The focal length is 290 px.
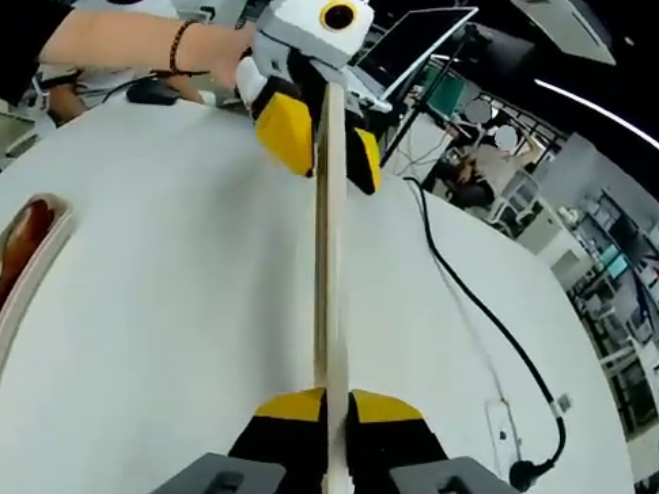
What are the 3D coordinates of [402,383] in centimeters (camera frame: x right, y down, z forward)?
(5.8, 10.9, 20.5)

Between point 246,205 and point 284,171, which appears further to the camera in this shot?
point 284,171

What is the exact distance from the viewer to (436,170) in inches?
85.36

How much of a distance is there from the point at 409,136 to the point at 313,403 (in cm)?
189.4

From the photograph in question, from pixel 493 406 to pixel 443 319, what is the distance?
11.3 centimetres

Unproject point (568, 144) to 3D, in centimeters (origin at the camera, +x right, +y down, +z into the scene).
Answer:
(438.2, -199.0, 366.7)

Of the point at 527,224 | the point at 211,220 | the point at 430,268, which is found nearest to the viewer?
the point at 211,220

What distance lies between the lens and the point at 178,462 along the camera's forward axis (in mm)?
103

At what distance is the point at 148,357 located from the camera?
0.138 m

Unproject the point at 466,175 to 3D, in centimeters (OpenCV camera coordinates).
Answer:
(113.3, -60.7, 214.0)

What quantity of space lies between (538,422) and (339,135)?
36.9 cm

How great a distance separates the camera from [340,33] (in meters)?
0.166

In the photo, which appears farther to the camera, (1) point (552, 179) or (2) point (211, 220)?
(1) point (552, 179)

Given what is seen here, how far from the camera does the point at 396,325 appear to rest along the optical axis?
251 mm

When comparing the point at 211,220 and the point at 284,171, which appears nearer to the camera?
the point at 211,220

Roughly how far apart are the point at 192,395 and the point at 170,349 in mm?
32

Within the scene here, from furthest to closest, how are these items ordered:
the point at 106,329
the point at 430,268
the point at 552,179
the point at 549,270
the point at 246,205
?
1. the point at 552,179
2. the point at 549,270
3. the point at 430,268
4. the point at 246,205
5. the point at 106,329

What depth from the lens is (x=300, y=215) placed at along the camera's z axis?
1.018ft

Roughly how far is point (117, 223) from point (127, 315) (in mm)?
91

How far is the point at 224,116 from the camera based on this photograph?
0.428 metres

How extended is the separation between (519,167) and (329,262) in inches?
105.04

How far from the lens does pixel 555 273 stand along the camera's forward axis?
2595 millimetres

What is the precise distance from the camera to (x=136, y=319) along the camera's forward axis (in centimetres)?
15.1
